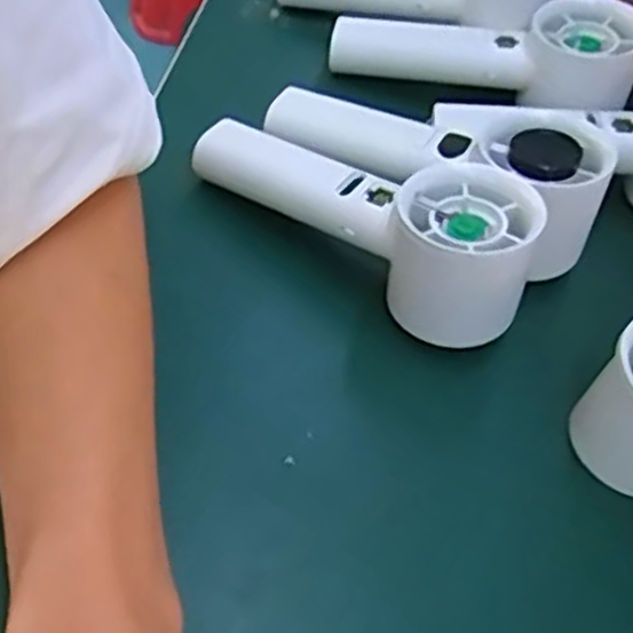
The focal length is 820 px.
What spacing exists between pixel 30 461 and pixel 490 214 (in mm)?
204

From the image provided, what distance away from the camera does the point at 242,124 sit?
0.388 m

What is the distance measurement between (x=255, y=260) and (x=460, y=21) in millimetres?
187

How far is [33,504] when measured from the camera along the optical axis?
0.227 m

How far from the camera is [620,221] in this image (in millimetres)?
439

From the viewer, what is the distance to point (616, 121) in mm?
416

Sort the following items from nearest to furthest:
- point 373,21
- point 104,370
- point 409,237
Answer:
point 104,370 < point 409,237 < point 373,21

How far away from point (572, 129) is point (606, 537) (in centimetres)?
17.4

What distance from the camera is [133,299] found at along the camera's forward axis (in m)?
0.285

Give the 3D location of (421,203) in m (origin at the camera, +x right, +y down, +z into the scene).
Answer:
(0.042, -0.046, 0.341)

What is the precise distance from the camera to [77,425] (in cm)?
23.6

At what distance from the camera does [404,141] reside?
38.7cm

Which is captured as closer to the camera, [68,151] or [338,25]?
[68,151]

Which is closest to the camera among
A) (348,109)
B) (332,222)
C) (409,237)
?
(409,237)

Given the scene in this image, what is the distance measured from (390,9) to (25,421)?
1.102ft

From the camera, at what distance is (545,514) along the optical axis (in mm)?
325

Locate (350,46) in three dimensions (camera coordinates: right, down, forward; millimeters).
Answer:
(18, -147, 460)

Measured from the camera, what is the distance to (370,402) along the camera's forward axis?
348 mm

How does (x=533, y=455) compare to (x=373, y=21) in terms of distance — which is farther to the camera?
(x=373, y=21)

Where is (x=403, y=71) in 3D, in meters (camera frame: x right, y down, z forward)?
(0.047, -0.134, 0.462)

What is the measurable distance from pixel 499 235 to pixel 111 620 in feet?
0.681

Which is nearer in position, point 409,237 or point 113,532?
point 113,532

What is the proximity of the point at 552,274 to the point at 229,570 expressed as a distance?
0.203 m
